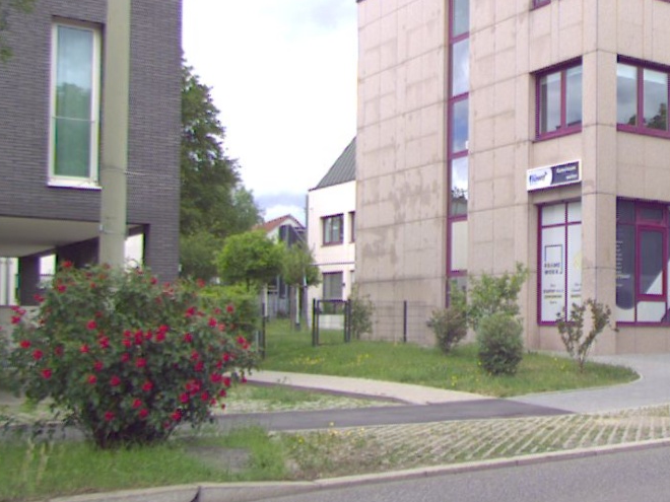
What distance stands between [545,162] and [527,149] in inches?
30.2

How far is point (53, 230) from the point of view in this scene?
2087 cm

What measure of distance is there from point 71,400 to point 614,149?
17.3 m

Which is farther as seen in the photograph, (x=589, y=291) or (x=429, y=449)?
(x=589, y=291)

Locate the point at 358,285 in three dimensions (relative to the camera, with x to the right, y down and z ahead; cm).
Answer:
(83, 109, 3330)

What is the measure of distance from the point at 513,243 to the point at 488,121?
346 cm

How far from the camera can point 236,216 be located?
244 ft

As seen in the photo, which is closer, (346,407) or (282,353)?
(346,407)

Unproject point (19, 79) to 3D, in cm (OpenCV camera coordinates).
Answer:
(-498, -265, 1738)

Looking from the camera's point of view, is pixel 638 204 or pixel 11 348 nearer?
pixel 11 348

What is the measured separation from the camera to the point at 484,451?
30.8ft

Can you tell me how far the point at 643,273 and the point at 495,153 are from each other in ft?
17.1

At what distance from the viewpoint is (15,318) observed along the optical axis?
28.3 feet

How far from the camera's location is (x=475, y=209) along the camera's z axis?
27374 millimetres

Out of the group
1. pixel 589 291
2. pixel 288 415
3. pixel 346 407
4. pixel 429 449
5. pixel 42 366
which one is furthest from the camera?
pixel 589 291

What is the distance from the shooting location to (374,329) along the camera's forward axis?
29.3 meters

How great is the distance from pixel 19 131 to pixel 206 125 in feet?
144

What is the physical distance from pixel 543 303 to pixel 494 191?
3322 millimetres

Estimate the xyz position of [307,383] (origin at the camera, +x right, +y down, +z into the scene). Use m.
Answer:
(-0.48, 2.41, 19.16)

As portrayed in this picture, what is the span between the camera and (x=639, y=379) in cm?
1750

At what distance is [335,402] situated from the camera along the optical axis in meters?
15.7

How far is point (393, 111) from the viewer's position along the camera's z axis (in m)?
31.7

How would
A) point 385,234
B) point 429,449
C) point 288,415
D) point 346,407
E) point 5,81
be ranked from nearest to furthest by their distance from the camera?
1. point 429,449
2. point 288,415
3. point 346,407
4. point 5,81
5. point 385,234
